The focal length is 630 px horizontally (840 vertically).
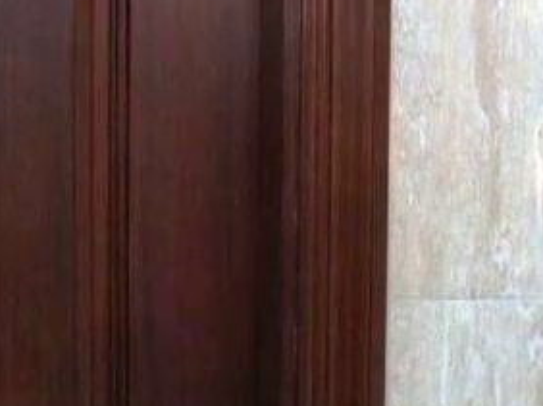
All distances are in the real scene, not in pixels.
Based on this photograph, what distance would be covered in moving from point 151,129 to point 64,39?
0.301ft

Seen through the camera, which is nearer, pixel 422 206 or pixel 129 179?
pixel 422 206

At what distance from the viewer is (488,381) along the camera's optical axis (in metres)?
0.491

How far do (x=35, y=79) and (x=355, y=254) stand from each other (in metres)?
0.291

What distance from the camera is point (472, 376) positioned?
0.489 metres

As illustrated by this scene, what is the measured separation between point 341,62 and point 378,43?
2.8 cm

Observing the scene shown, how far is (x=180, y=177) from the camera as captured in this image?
55.3 centimetres

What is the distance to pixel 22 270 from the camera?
528mm

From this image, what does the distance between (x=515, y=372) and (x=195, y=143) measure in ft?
0.984

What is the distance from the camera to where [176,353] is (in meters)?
0.549

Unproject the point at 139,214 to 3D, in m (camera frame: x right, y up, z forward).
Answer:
(-0.115, -0.008, 0.546)

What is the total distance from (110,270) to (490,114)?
1.068 feet

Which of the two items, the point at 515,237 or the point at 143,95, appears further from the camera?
the point at 143,95

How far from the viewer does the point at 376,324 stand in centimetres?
45.9

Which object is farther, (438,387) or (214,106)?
(214,106)

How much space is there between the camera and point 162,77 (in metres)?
0.552

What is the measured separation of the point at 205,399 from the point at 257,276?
9.7cm

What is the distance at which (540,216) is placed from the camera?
503 millimetres

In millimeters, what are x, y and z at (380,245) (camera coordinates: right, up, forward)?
(79, -23, 462)

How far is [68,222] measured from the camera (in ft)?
1.758

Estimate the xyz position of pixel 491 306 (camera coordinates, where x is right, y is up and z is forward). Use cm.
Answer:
(17.2, -6.1, 49.3)
